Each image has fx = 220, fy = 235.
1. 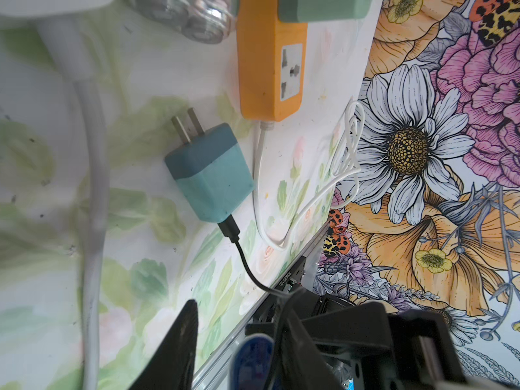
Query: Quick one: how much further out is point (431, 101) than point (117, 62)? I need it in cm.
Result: 42.1 cm
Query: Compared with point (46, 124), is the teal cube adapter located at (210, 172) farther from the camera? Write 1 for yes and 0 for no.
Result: 1
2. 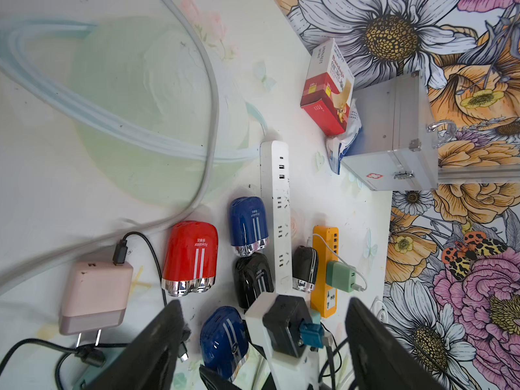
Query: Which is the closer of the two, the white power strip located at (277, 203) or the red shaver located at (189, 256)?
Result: the red shaver
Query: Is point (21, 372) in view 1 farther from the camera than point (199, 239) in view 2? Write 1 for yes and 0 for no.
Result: 0
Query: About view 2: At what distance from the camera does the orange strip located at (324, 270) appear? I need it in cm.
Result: 41.1 cm
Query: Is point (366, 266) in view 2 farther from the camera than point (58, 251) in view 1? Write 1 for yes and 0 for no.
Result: 1
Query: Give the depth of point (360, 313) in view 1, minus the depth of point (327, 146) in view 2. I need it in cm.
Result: -32.8 cm
